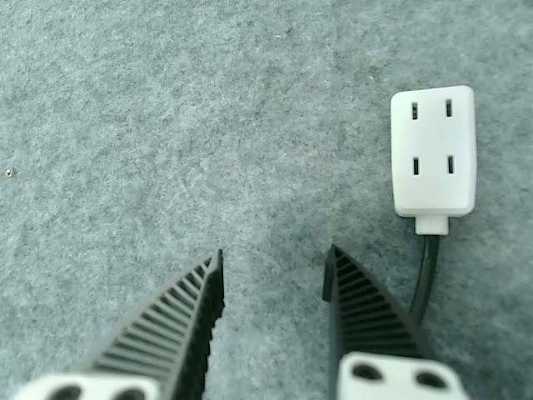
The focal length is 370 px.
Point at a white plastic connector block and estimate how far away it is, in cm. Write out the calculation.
Position in the image: (434, 160)
Edge pixels: (431, 89), (436, 234)
Apparent size = √((436 - 431)² + (234 - 89)²) = 145 px
Physical size ≈ 5.5 cm
Depth = focal length · physical size / apparent size = 370 · 5.5 / 145 = 14.0 cm
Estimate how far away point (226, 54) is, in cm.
21.0
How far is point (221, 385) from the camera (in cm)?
15.6
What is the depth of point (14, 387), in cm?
18.0
